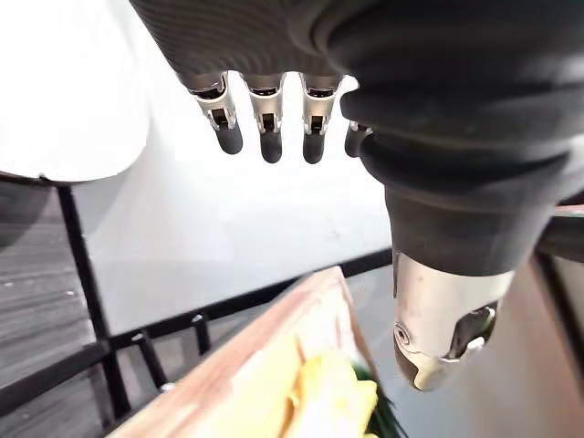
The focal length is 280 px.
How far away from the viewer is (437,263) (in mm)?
90

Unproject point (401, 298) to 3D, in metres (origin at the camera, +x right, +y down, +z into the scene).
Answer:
(0.042, 0.029, 0.114)

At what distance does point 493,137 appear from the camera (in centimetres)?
5.7

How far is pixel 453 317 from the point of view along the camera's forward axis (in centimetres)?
10.3

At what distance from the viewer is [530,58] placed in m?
0.05

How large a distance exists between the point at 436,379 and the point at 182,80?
0.16 m

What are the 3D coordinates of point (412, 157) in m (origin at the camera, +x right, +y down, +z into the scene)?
(0.029, -0.018, 0.071)

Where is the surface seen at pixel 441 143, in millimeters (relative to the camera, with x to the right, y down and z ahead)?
(31, -18, 61)

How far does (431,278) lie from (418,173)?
0.04 meters

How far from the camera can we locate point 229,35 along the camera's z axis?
69 millimetres

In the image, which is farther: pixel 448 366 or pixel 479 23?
pixel 448 366

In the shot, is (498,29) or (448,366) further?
(448,366)

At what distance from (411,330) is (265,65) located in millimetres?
113

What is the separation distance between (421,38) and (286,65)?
0.126 feet

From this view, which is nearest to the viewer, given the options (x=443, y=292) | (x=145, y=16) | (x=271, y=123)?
(x=145, y=16)

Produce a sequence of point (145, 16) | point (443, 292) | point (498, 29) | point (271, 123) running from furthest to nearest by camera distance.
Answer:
1. point (271, 123)
2. point (443, 292)
3. point (145, 16)
4. point (498, 29)

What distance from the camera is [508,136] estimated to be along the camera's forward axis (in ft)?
0.18

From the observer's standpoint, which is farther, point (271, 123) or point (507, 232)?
point (271, 123)

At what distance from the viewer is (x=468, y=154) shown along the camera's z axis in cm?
6.3

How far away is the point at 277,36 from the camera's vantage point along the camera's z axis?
67 millimetres

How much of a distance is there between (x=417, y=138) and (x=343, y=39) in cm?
2.6

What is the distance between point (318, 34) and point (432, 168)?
0.134 feet

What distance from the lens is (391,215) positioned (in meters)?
0.09
